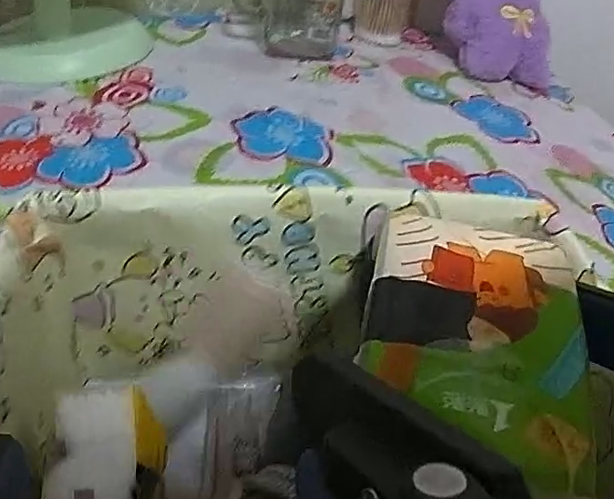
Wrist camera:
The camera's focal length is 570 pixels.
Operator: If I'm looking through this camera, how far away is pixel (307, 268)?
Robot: Depth: 19.7 cm.
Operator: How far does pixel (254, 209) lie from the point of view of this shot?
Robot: Roughly 18.0 cm.
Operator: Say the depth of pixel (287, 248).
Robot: Somewhere near 19.0 cm.
